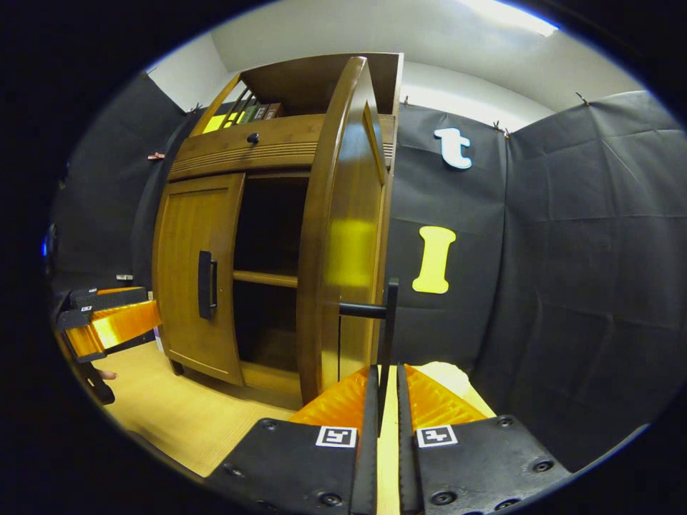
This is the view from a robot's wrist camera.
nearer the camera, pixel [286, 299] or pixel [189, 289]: pixel [189, 289]
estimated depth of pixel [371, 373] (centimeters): 11.7
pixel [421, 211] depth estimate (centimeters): 96.0
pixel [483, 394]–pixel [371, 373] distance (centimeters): 120.4
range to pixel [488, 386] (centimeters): 79.4
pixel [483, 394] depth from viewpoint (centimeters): 80.9
